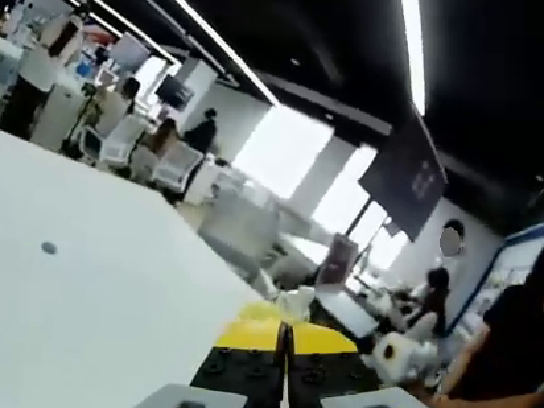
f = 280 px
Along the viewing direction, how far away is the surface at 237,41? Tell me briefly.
Around 13.3 ft.
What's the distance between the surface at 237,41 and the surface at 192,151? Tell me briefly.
Looks like 7.7 ft.
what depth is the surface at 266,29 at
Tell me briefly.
Maybe 10.8 ft.
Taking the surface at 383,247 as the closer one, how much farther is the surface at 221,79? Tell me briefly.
Around 6.4 ft deeper.
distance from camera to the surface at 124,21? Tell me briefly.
Close to 16.5 ft.
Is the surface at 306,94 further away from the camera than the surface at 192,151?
Yes.
